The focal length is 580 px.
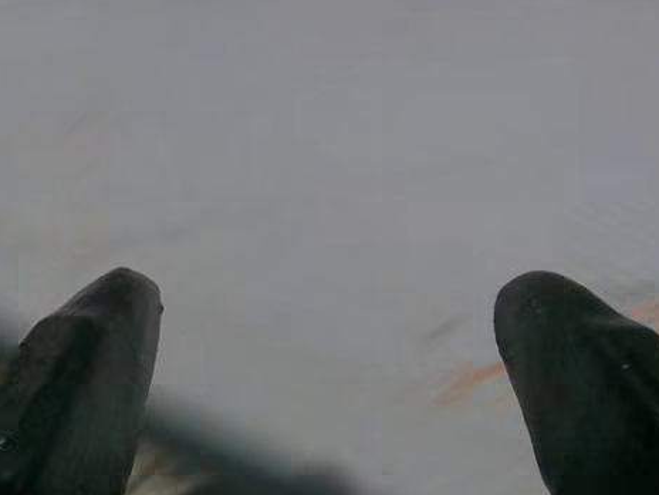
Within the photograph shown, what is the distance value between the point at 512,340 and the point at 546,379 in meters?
0.013

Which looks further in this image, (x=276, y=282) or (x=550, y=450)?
(x=276, y=282)

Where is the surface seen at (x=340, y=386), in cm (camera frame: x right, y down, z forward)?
(0.3, 4.1, 16.8)

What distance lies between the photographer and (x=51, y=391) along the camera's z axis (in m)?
0.063

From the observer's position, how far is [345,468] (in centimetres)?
14.8

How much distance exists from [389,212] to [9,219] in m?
0.157

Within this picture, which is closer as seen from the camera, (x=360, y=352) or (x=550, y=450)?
(x=550, y=450)

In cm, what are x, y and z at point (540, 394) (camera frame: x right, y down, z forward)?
(3.2, 2.2, 8.9)

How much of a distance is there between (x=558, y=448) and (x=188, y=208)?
18.0 cm

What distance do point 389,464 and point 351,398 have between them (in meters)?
0.022

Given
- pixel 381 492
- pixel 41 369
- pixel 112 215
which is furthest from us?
pixel 112 215

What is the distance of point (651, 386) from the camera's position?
0.223 ft

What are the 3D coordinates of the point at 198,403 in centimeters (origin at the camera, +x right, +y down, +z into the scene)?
(-3.8, 4.5, 16.3)

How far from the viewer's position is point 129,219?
0.227 m

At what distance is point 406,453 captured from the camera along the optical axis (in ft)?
0.495

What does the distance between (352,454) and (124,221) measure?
5.28 inches

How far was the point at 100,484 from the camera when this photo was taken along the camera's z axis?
0.070 metres

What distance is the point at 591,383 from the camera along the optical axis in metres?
0.075

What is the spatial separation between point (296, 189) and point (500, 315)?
0.150m

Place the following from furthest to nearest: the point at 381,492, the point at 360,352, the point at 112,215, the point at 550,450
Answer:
the point at 112,215 → the point at 360,352 → the point at 381,492 → the point at 550,450

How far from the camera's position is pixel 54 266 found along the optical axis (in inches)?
8.15

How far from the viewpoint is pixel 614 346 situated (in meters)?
0.074
